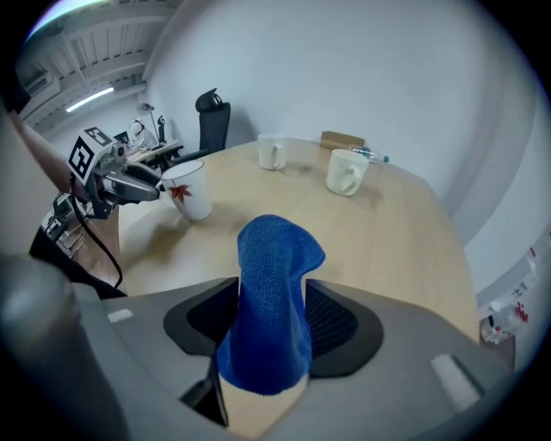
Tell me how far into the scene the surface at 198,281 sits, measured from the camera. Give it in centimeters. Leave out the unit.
14.5
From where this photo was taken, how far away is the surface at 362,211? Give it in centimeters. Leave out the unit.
24.7
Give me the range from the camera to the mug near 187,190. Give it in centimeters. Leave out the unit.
18.4
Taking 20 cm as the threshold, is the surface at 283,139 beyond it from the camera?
Yes
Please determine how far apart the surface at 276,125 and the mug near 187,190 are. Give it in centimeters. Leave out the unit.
91.0
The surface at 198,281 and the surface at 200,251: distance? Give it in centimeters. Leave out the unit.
4.8
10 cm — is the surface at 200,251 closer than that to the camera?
No
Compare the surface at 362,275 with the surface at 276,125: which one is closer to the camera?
surface at 362,275
